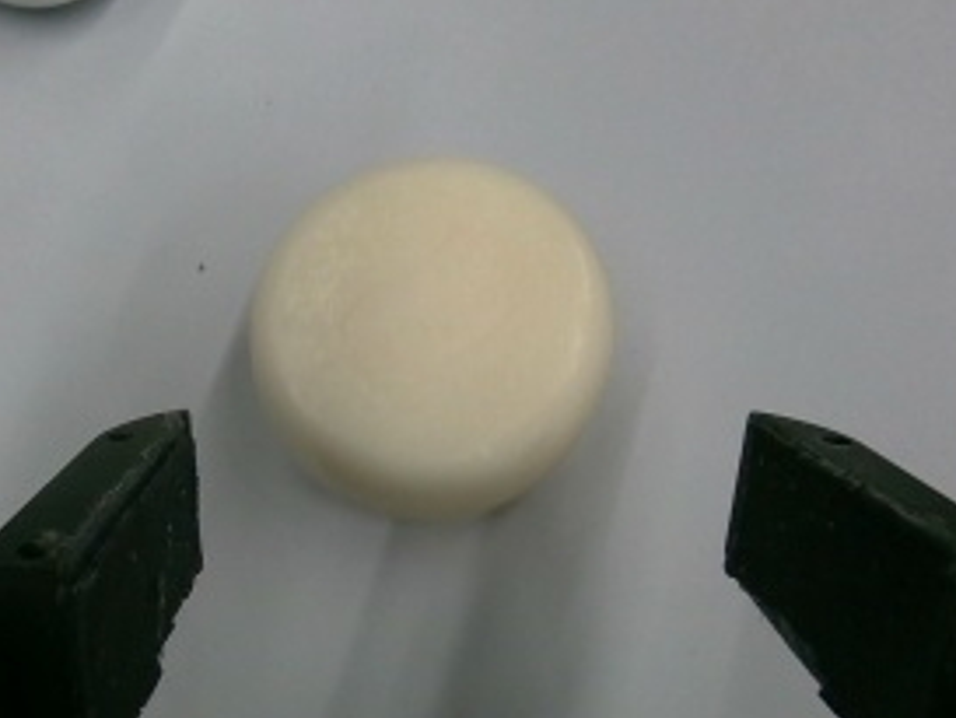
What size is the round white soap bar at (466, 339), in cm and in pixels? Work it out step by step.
Physical span ≈ 6.2 cm
Edge pixels: (253, 339), (611, 339)
Span in the image = 611 - 253 = 358 px
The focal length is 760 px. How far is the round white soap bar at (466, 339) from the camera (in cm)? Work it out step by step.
Distance = focal length · physical span / span in the image = 760 · 6.2 / 358 = 13.2 cm
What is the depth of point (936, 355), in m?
0.168
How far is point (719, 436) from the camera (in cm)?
16.5
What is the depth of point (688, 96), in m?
0.187
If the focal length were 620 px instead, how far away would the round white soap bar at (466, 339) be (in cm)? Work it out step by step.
Distance = focal length · physical span / span in the image = 620 · 6.2 / 358 = 10.7 cm
